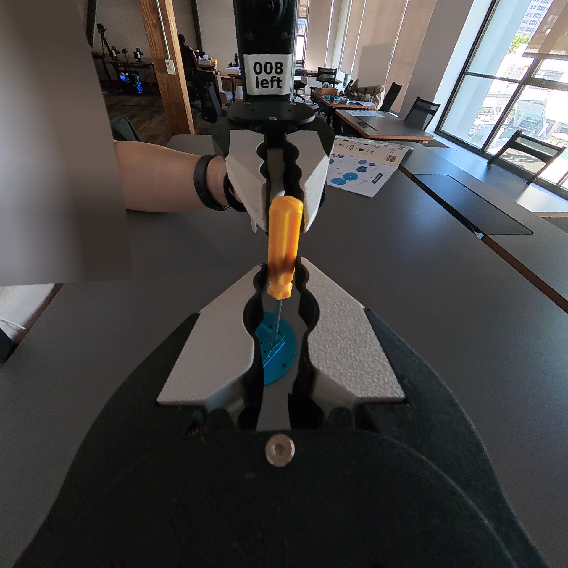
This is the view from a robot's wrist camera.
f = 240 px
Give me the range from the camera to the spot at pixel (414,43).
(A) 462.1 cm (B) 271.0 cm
(A) 462.1 cm

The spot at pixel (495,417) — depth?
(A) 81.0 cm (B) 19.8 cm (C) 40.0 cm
(B) 19.8 cm

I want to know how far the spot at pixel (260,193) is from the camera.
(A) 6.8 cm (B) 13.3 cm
(B) 13.3 cm

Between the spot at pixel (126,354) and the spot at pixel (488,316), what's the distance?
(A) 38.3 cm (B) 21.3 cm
(A) 38.3 cm

